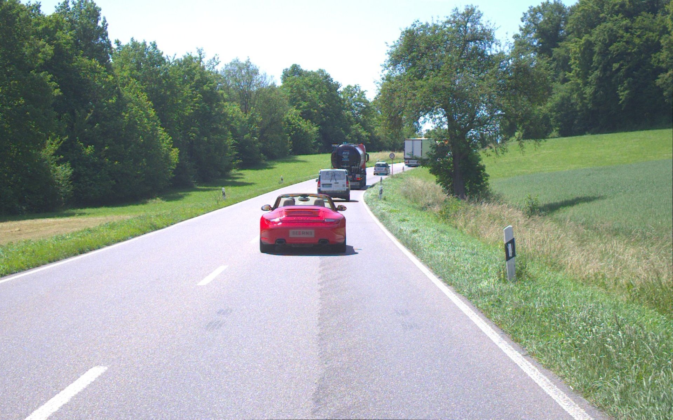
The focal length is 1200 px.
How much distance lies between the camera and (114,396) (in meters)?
8.67

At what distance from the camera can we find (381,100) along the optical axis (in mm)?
65949

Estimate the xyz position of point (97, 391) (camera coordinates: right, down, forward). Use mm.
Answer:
(-1749, 1367, 8882)

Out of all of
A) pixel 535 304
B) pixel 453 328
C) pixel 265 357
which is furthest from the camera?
pixel 535 304

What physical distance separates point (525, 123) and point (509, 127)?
8.16ft

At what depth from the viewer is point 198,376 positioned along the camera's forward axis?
31.4ft

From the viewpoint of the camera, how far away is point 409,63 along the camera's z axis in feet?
221

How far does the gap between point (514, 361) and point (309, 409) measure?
2917 mm

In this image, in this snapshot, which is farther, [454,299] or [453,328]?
[454,299]

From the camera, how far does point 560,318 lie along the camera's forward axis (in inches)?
455

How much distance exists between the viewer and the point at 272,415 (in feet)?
26.4

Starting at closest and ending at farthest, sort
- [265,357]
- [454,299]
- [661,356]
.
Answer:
[661,356] → [265,357] → [454,299]

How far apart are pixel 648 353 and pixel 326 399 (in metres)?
2.46

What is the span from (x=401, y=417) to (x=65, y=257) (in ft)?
58.7

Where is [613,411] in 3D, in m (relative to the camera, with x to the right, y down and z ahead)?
(1.89, 1.38, 8.12)

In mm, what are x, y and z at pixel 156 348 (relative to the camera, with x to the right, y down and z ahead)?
(-1651, 1319, 11140)

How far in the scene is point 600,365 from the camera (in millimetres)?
9208

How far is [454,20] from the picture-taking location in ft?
220

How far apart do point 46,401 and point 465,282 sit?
33.5ft

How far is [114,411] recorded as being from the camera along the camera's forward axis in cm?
805

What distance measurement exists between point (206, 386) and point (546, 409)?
2551 mm

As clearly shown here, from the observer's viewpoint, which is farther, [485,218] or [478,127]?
[478,127]
